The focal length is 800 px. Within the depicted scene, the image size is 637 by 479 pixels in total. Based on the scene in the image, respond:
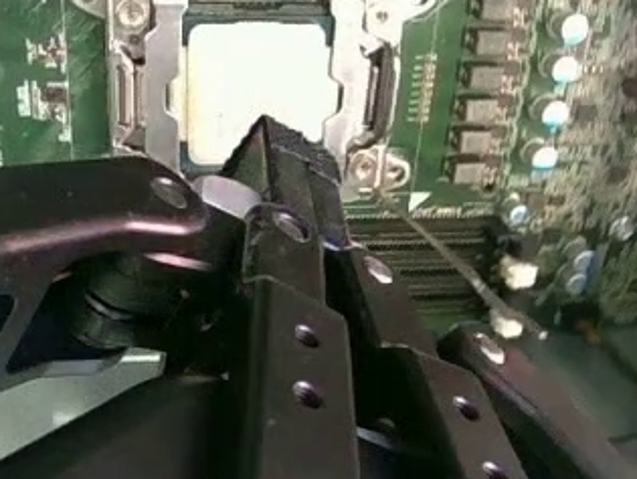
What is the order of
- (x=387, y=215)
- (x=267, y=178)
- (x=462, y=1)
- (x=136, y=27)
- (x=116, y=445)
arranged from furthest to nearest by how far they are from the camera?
(x=387, y=215) > (x=462, y=1) > (x=136, y=27) > (x=267, y=178) > (x=116, y=445)

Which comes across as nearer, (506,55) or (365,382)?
(365,382)

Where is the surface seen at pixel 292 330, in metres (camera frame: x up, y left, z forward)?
(-0.011, 0.003, 0.095)

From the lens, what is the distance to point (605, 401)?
0.896 ft

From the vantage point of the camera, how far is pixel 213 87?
228 millimetres

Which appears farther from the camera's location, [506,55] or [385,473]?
[506,55]

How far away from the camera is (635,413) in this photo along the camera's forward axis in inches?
10.58

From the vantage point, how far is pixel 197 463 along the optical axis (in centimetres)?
7.9

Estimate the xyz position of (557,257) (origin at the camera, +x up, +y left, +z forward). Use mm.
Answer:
(-6, -82, 290)

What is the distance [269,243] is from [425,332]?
2.7cm

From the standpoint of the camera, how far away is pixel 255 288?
10.2 centimetres

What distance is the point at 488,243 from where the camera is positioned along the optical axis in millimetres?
277

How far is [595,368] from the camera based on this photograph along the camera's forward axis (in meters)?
0.288

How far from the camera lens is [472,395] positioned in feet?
0.343

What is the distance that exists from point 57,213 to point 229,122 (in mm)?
142

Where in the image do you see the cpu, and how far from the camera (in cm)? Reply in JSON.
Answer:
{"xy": [233, 79], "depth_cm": 22.8}

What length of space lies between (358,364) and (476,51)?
149mm

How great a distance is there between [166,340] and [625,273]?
22.6 centimetres
